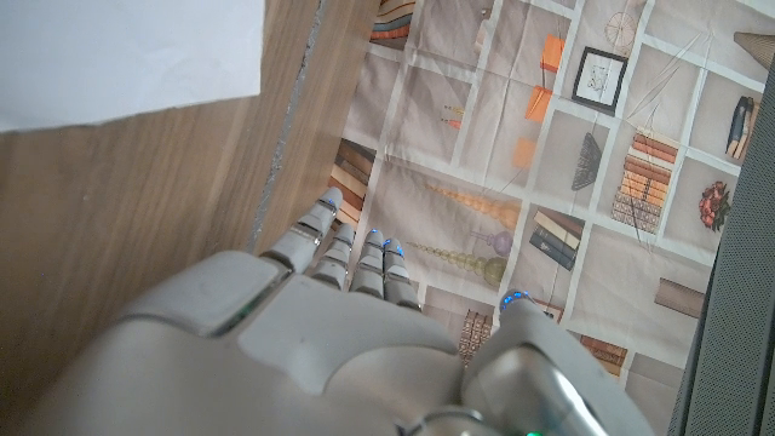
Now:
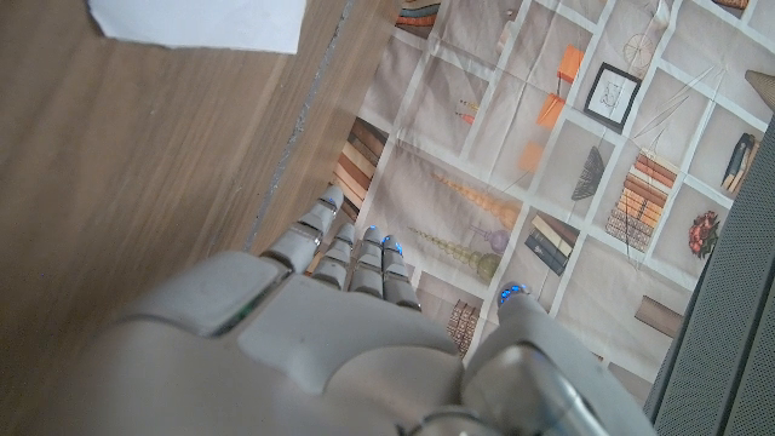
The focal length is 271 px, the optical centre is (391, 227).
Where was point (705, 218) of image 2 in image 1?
[714, 189]
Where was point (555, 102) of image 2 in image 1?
[541, 94]
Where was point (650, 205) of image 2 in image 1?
[655, 184]
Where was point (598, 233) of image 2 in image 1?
[605, 220]
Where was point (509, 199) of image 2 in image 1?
[507, 199]
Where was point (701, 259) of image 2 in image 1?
[716, 232]
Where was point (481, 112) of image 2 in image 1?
[467, 115]
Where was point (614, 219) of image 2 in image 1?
[619, 204]
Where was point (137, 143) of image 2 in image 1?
[71, 234]
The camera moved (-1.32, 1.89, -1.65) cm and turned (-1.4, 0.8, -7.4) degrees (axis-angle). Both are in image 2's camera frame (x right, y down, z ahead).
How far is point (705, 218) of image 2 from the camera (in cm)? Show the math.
Same point in image 1: (714, 189)
Lens distortion: small
With the camera's turn undone = (714, 189) rotated by (1.4, -0.8, 7.4) degrees = (708, 224)
Shift in y = 224 - 218 = 6 px, too small to triangulate
Estimated depth ≈ 59.7 cm
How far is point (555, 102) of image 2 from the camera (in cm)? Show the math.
Same point in image 1: (541, 94)
Lens distortion: small, but non-square pixels can throw off triangulation
Estimated depth ≈ 56.5 cm
